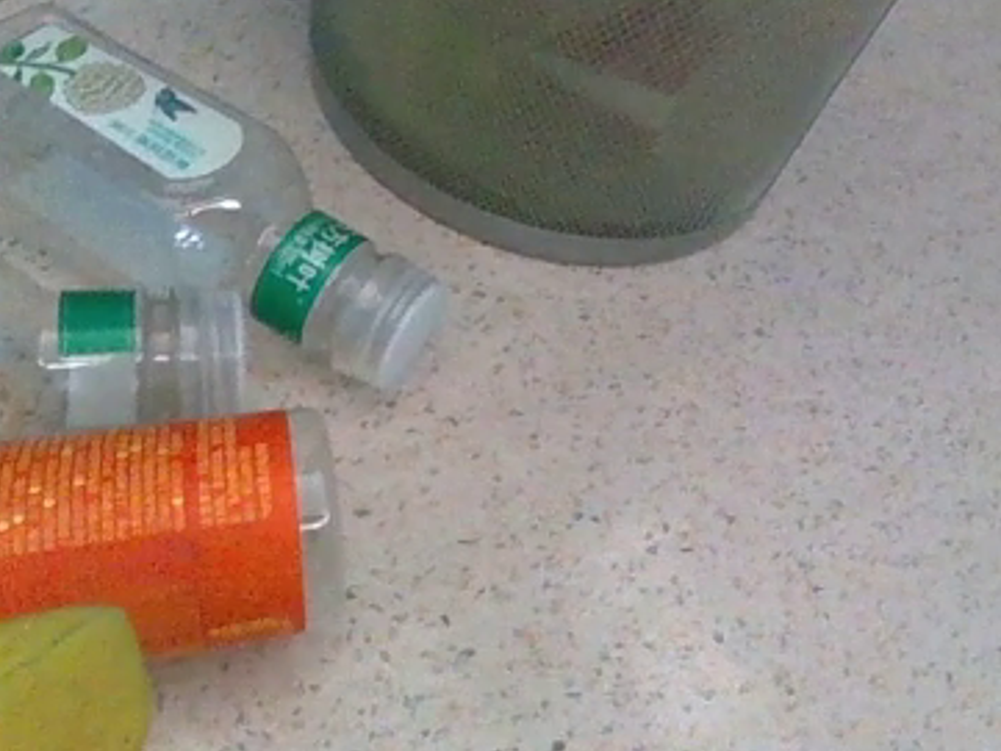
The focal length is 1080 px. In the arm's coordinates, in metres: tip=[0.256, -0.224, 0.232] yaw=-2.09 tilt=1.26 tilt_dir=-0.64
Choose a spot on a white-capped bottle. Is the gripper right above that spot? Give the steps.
White-capped bottle: pixel (76, 142)
Where the gripper would land: below the picture
Offset right in the picture ≈ -0.130 m
Offset up in the picture ≈ 0.205 m
Picture right, in the arm's axes = (cos(yaw), sin(yaw)) = (cos(-2.09), sin(-2.09)) = (-0.496, -0.868)
Picture up, in the arm's axes = (-sin(yaw), cos(yaw)) = (0.868, -0.496)
Move = offset right * picture right + offset up * picture up = -0.130 * (-0.496, -0.868) + 0.205 * (0.868, -0.496) = (0.242, 0.011) m
New position = tip + move = (0.256, -0.224) + (0.242, 0.011) = (0.498, -0.213) m
Distance to move = sqrt(0.242^2 + 0.011^2) = 0.242 m
Lined up (within 0.02 m)? 0.242 >= 0.02, so no
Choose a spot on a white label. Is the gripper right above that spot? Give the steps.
White label: pixel (142, 115)
Where the gripper would land: below the picture
Offset right in the picture ≈ -0.115 m
Offset up in the picture ≈ 0.217 m
Picture right, in the arm's axes = (cos(yaw), sin(yaw)) = (cos(-2.09), sin(-2.09)) = (-0.496, -0.868)
Picture up, in the arm's axes = (-sin(yaw), cos(yaw)) = (0.868, -0.496)
Move = offset right * picture right + offset up * picture up = -0.115 * (-0.496, -0.868) + 0.217 * (0.868, -0.496) = (0.245, -0.008) m
New position = tip + move = (0.256, -0.224) + (0.245, -0.008) = (0.501, -0.232) m
Distance to move = sqrt(0.245^2 + (-0.008)^2) = 0.245 m
Lined up (within 0.02 m)? 0.245 >= 0.02, so no
